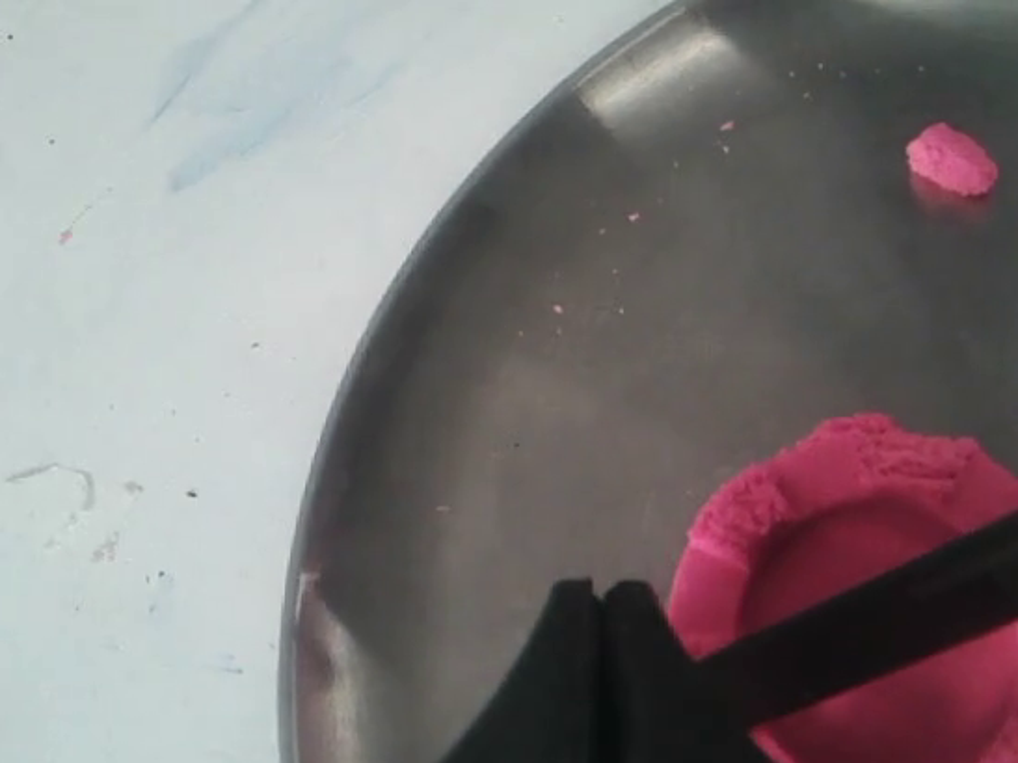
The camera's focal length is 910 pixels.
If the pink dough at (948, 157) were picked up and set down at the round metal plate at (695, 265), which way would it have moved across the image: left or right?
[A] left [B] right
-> A
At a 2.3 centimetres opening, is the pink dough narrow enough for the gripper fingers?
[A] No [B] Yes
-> B
